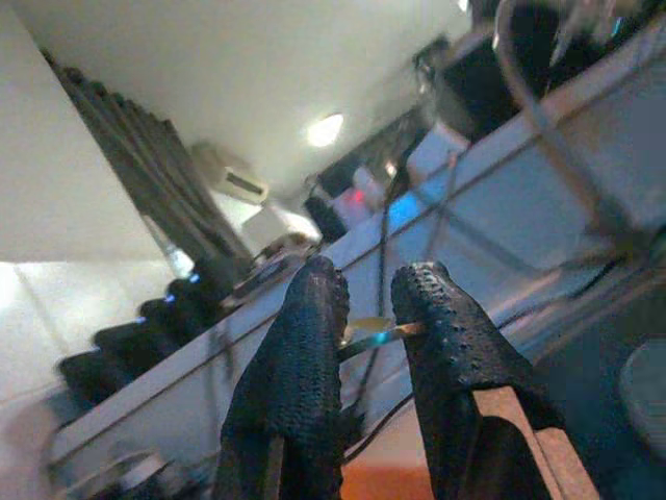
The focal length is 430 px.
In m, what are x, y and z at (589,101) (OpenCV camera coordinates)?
(0.325, -0.195, 0.536)

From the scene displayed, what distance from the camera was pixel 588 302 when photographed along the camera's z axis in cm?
48.4

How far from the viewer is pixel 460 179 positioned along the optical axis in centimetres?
54.2

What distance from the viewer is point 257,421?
0.06m

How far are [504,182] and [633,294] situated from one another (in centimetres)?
19.5

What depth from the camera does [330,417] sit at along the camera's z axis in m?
0.06

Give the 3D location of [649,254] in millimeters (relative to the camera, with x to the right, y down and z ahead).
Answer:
(352, 2, 470)

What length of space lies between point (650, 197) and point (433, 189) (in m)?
0.28

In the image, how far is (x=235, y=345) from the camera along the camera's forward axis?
61.3cm

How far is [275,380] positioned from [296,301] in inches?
0.82

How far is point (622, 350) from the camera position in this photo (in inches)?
17.42

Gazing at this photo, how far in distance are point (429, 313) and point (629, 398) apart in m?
0.44

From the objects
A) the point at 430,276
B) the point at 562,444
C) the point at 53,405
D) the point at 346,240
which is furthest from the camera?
the point at 53,405

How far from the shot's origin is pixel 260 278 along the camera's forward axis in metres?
0.56

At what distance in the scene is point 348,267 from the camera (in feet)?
1.91

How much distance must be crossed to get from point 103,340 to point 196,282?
18.6cm

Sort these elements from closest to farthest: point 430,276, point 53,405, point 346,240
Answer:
point 430,276
point 346,240
point 53,405

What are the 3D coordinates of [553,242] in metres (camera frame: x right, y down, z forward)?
(0.278, -0.014, 0.539)

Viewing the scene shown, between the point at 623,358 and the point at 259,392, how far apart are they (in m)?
0.50

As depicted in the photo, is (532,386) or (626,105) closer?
(532,386)

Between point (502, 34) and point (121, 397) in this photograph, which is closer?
point (502, 34)

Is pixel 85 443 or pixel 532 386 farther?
pixel 85 443

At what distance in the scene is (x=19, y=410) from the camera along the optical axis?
68.5cm
